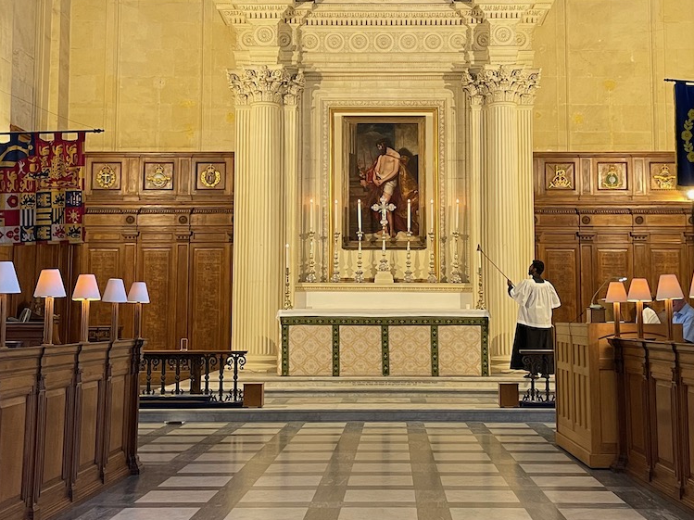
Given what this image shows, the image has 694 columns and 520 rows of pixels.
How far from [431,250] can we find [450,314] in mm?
2068

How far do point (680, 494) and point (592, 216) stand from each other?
430 inches

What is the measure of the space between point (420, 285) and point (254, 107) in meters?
3.79

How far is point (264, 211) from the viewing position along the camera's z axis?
1660 centimetres

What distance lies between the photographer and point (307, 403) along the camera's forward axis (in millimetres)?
13441

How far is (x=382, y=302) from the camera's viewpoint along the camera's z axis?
52.6ft

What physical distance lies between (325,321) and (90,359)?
7380 millimetres

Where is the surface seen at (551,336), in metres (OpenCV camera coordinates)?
(2.73, 1.01, 14.27)

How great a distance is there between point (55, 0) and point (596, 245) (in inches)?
392

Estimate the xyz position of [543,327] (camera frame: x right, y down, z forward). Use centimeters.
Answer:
(259, 88, 1409)

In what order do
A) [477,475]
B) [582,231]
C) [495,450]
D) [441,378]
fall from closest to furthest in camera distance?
[477,475] < [495,450] < [441,378] < [582,231]

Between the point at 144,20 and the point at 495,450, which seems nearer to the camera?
the point at 495,450

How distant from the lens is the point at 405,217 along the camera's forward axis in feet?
55.8

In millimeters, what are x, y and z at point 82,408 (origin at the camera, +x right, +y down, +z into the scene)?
(-1827, 1022, 7565)

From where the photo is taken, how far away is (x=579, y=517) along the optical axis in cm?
674

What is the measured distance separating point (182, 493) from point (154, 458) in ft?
6.47

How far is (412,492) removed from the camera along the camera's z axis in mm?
7664

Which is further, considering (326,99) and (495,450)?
(326,99)

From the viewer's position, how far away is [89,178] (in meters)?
18.1

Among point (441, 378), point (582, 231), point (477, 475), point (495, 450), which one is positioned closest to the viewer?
point (477, 475)

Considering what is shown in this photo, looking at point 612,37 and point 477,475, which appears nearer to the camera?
point 477,475

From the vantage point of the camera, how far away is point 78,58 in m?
18.6

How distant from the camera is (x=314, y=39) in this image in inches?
668
